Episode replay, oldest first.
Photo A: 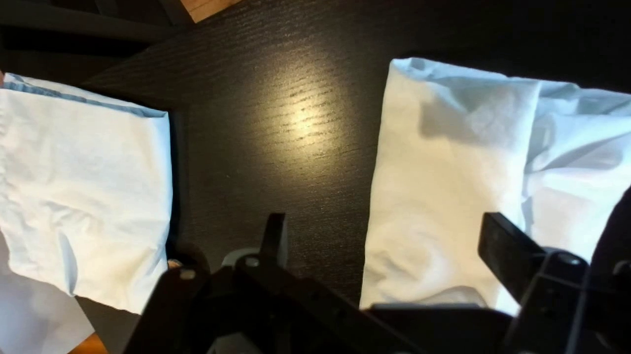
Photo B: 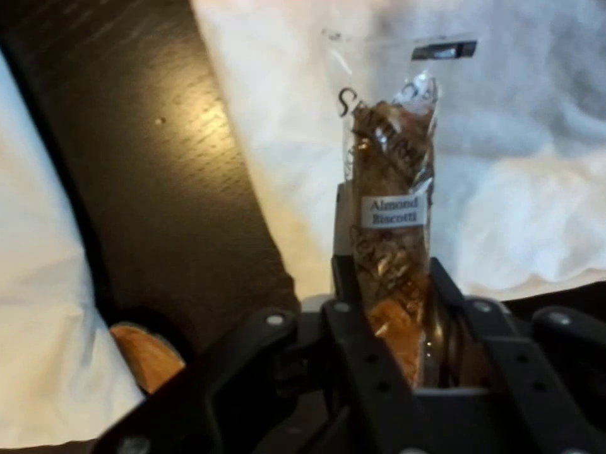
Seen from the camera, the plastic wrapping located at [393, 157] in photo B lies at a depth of 14.4 cm.
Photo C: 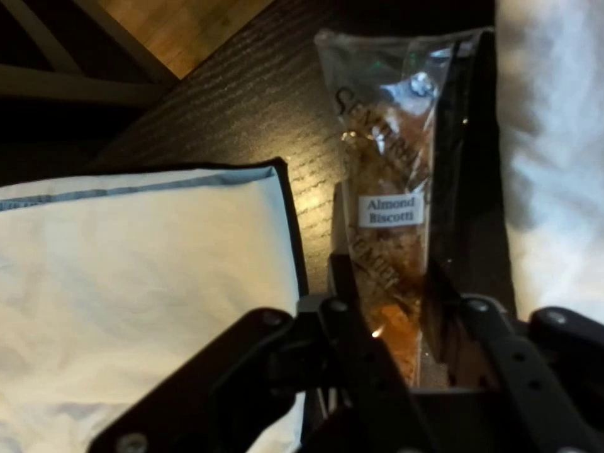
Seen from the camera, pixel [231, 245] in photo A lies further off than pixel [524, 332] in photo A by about 31.4 cm.
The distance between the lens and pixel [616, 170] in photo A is 22.1 cm.
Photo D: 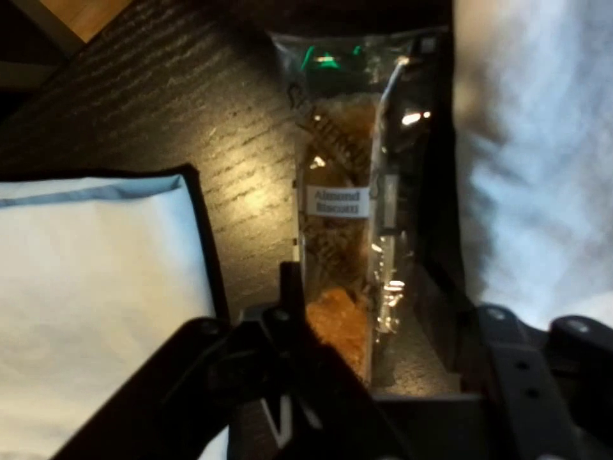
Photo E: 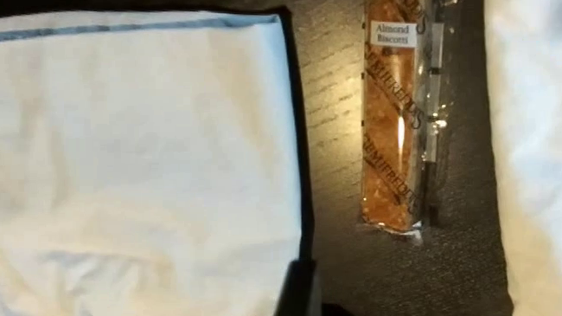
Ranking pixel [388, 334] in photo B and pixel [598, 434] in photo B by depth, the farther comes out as pixel [388, 334] in photo B.
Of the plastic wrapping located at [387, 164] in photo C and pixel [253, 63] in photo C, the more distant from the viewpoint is pixel [253, 63] in photo C.
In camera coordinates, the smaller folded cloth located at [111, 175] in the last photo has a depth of 36.4 cm.
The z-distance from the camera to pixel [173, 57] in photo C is 107.8 cm.
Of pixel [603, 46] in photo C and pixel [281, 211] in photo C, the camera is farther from pixel [281, 211] in photo C.
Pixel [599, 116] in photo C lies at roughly 17.2 cm from the camera.
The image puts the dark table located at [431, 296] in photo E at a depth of 34.4 cm.
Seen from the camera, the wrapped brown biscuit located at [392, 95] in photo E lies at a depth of 29.4 cm.
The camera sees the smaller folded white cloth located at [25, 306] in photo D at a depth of 19.8 cm.
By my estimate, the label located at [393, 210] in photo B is 14.7 cm from the camera.
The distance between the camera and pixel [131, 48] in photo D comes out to 17.1 cm.
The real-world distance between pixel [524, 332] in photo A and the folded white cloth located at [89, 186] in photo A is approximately 42.5 cm.
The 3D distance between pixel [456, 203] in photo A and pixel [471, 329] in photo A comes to 17.6 cm.
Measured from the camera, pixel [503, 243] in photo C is 21.3 cm away.
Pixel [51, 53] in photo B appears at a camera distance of 22.1 cm.
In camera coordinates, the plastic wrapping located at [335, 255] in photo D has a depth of 16.2 cm.
